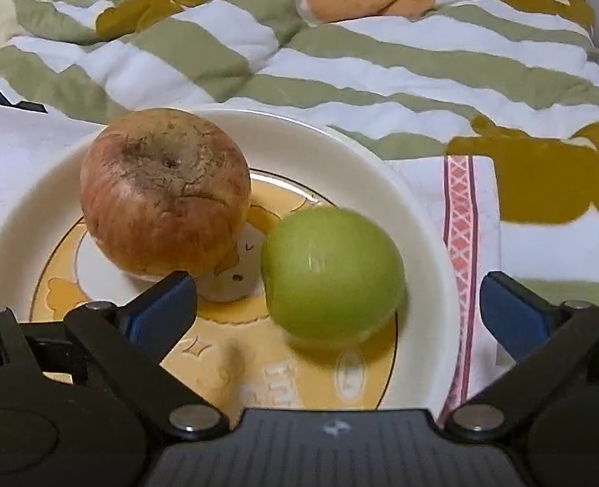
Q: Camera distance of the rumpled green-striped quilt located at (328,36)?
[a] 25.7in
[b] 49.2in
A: a
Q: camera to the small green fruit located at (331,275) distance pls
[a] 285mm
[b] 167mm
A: b
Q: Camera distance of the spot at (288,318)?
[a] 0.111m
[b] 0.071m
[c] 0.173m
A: c
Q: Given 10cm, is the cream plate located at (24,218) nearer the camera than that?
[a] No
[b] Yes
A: a
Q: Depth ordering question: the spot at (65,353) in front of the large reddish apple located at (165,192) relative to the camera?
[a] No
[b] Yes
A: b
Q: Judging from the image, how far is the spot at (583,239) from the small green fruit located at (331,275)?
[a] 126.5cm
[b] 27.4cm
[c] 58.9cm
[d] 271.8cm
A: b
